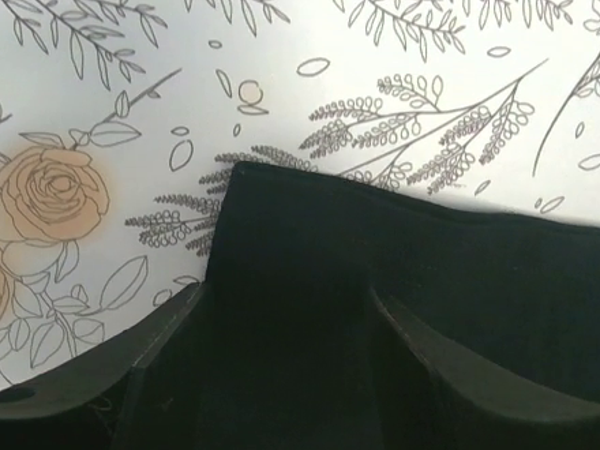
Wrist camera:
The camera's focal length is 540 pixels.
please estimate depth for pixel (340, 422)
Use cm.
16.8 centimeters
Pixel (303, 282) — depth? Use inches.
5.8 inches
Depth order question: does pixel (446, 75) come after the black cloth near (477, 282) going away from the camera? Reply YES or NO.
NO
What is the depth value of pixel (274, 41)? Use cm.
12.6 centimeters
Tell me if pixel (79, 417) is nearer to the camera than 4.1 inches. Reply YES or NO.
YES
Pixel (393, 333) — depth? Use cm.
10.8 centimeters
